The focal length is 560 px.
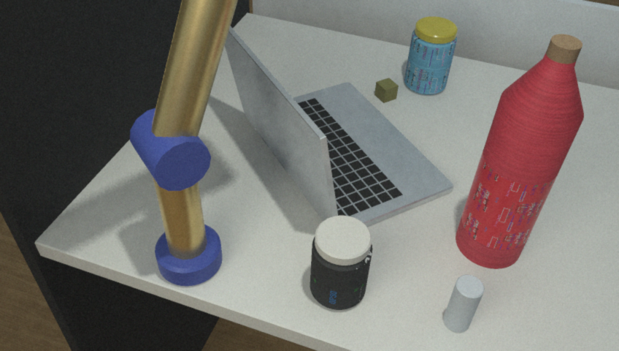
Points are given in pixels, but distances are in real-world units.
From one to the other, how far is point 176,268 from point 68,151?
237 millimetres

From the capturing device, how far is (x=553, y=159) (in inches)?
23.93

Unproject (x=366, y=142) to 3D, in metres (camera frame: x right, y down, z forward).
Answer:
(0.092, -0.052, 0.898)

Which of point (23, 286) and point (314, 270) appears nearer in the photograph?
point (314, 270)

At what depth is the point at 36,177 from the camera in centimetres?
71.8

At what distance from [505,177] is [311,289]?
0.266 metres

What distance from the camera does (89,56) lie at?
2.482 feet

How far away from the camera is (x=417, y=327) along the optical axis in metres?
0.673

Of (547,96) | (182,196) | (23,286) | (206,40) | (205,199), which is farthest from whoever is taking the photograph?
(23,286)

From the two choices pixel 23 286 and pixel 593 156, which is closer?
pixel 593 156

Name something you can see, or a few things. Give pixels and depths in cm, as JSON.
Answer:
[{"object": "bottle", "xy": [522, 157], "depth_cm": 61.0}, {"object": "jar", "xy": [340, 262], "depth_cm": 62.0}, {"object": "laptop", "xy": [355, 142], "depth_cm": 89.7}, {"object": "cube", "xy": [386, 90], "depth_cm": 97.8}]

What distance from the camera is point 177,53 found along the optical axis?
0.524 m

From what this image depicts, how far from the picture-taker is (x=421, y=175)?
84.8cm

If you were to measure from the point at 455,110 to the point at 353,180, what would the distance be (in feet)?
0.901

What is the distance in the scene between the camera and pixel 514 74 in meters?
1.076

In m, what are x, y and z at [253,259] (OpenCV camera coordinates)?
(-0.073, 0.111, 0.737)

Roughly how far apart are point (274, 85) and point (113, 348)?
0.631m

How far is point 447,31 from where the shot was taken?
949 millimetres
